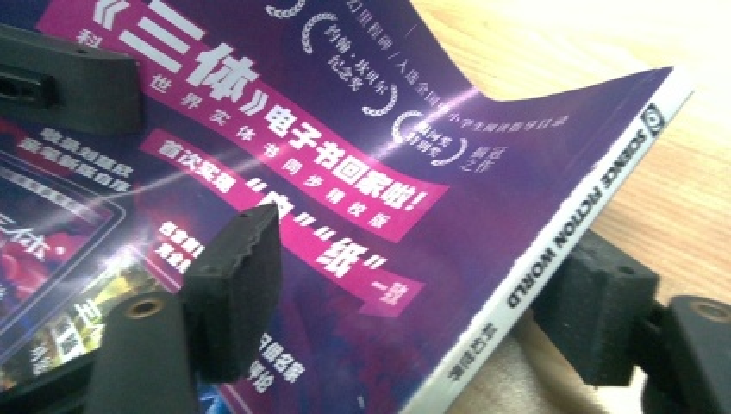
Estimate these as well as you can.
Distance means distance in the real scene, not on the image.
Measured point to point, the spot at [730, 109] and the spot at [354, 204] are 13 cm apart.
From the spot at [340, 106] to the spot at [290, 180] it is 3 cm.
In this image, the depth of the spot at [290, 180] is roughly 13 cm.
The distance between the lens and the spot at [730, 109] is 12 cm.
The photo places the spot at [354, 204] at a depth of 12 cm.
